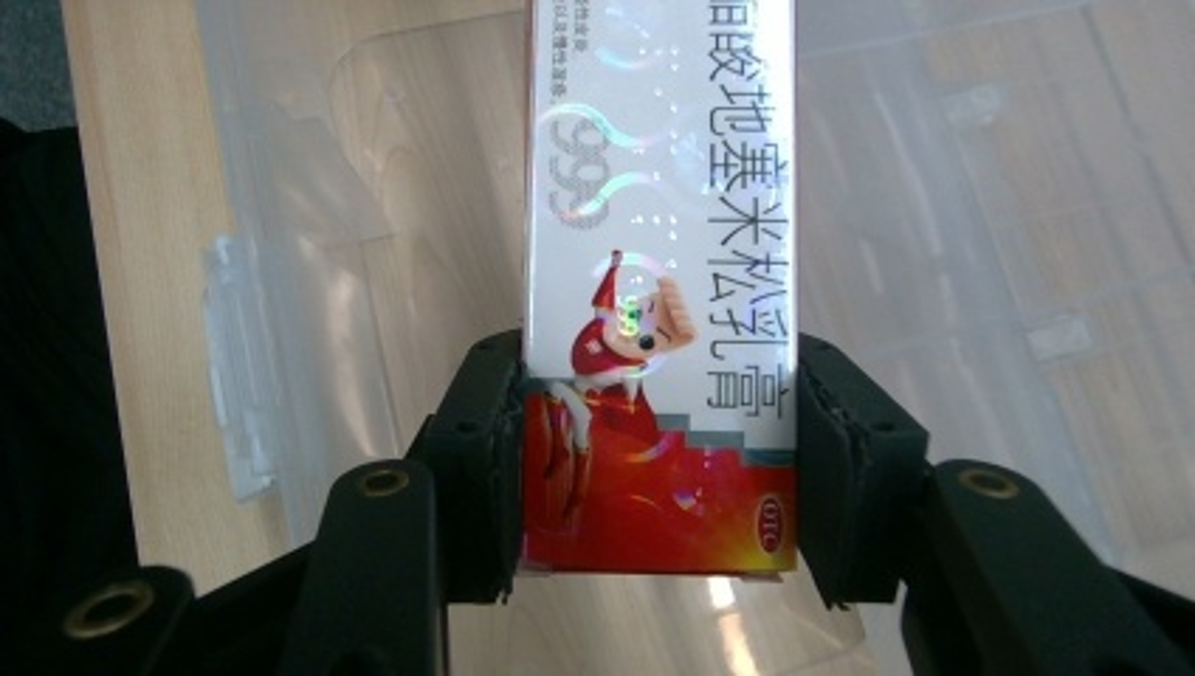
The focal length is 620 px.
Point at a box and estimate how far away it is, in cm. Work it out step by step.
Location: (660, 204)
Edges: (528, 287), (796, 287)
Size in the image = 796 - 528 = 268 px
Physical size ~ 3.9 cm
Distance = focal length * physical size / size in the image = 620 * 3.9 / 268 = 9.0 cm
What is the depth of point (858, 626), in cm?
24.7
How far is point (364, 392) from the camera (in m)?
0.25
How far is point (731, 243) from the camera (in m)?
0.09
